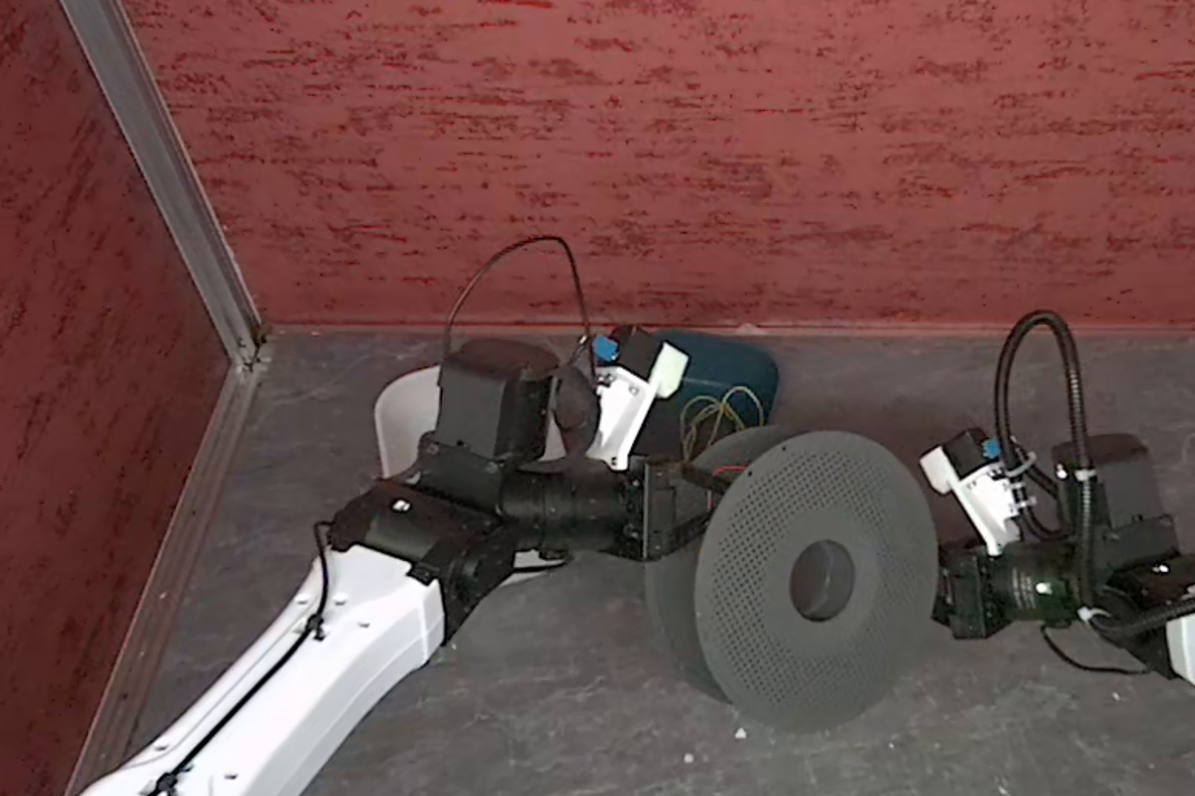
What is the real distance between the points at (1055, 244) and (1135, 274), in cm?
9.9
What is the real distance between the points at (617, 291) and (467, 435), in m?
0.637
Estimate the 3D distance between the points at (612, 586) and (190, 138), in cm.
60.1
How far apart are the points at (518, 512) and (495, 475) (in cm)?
4.4
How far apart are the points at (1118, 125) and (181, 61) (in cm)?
86.8
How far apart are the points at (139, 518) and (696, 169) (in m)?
0.636
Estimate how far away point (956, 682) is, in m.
0.975
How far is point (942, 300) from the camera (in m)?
1.235
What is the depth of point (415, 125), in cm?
106.2
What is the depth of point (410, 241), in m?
1.180
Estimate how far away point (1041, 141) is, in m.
1.064
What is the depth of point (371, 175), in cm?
111.2
